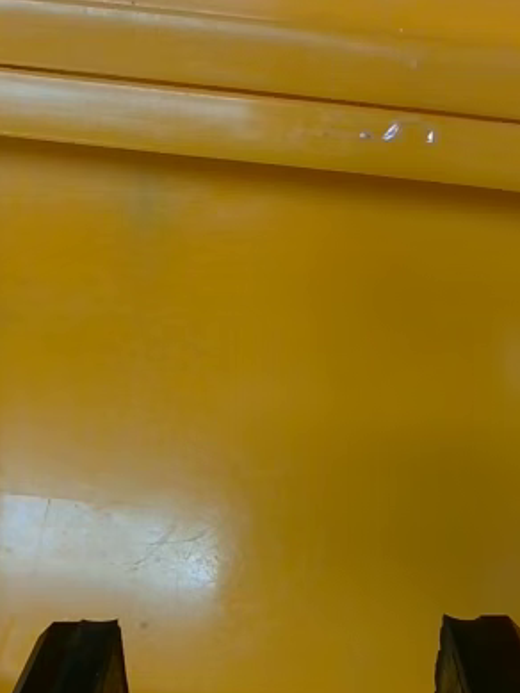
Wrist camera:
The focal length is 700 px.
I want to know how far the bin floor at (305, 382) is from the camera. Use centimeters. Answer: about 25.1 centimeters
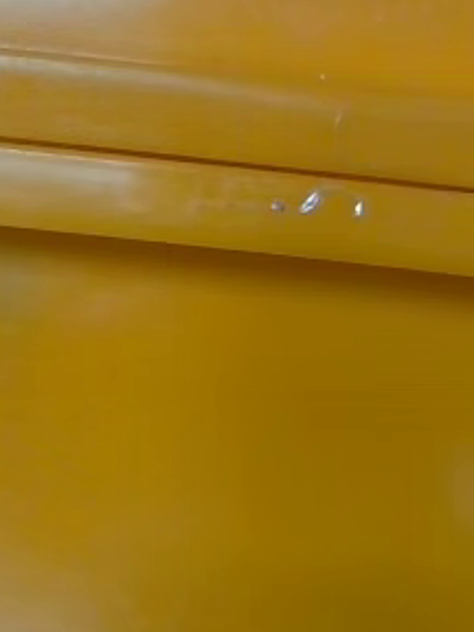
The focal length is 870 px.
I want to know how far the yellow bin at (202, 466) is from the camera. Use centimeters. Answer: about 24.3 centimeters
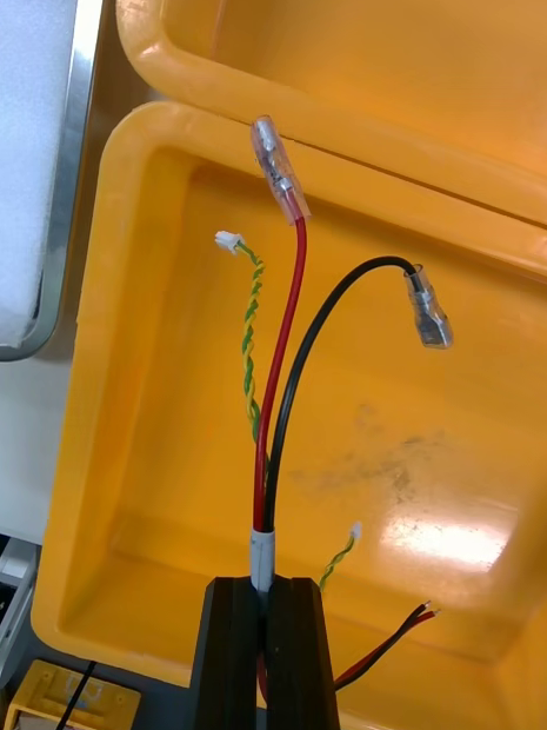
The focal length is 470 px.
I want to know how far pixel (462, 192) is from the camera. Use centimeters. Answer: about 16.7 centimeters
